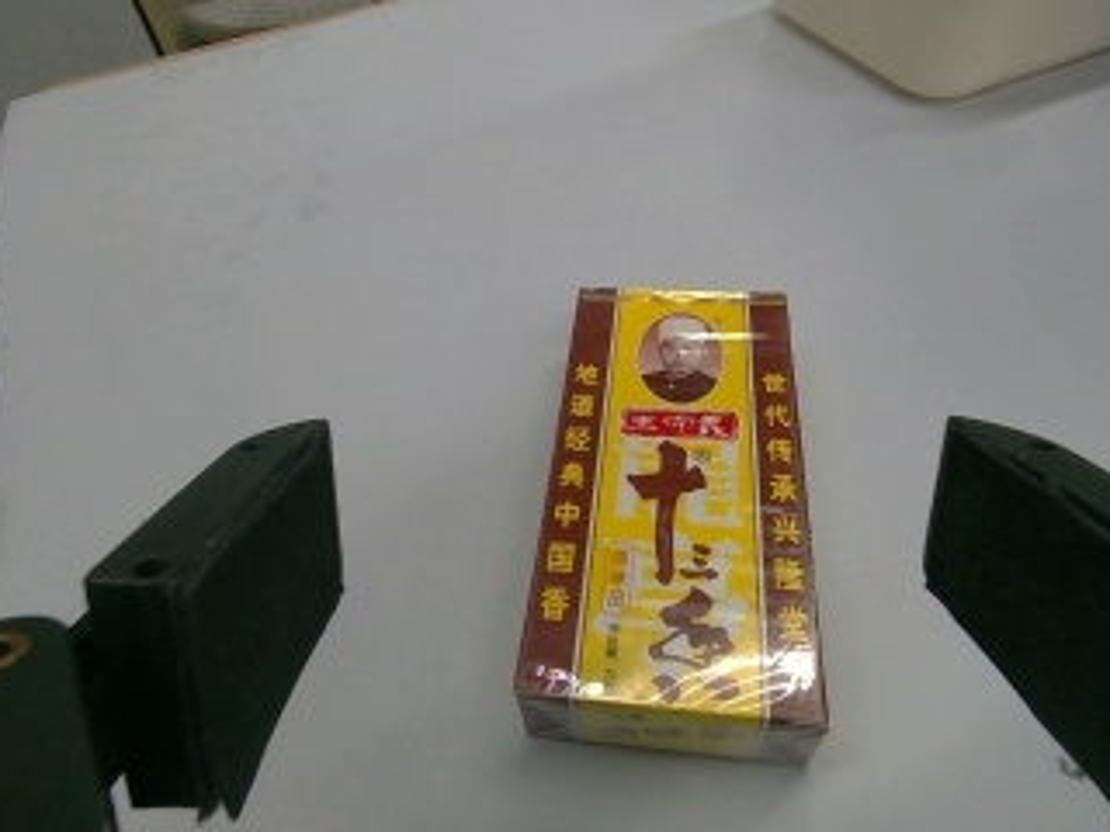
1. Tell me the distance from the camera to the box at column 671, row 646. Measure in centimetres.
From where the picture was taken, the box at column 671, row 646 is about 14.8 cm away.
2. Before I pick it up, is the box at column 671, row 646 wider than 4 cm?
yes
